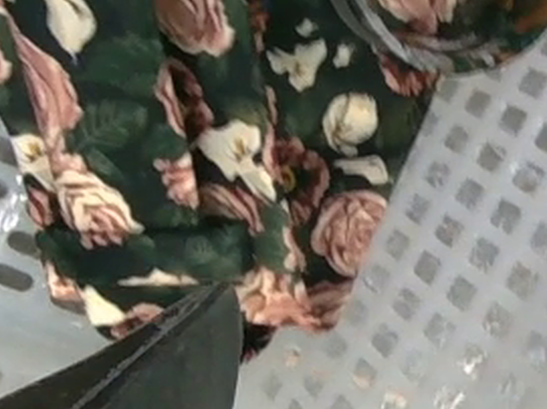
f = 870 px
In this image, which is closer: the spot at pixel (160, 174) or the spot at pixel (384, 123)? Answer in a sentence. The nearer one is the spot at pixel (160, 174).
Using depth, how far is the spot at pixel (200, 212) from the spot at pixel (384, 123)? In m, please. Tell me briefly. Close to 0.054 metres.
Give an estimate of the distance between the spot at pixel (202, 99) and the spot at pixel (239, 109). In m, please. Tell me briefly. Straight line: 0.009 metres.
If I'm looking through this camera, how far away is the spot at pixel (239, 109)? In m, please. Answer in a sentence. The depth is 0.190 metres.
